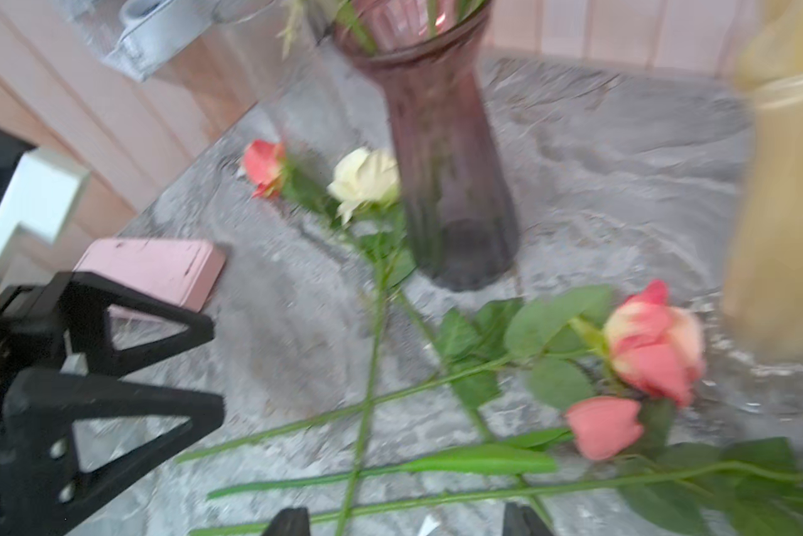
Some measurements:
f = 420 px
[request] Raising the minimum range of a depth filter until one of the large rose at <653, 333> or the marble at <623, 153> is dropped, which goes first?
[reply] the large rose
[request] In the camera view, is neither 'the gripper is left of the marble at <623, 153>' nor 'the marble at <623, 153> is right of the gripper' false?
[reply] yes
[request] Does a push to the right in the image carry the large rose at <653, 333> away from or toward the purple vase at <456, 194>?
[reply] away from
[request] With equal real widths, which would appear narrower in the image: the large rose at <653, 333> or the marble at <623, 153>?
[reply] the marble
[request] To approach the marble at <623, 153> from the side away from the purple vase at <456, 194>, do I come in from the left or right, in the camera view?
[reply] right
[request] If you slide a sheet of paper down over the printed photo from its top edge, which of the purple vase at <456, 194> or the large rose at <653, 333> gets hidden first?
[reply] the purple vase
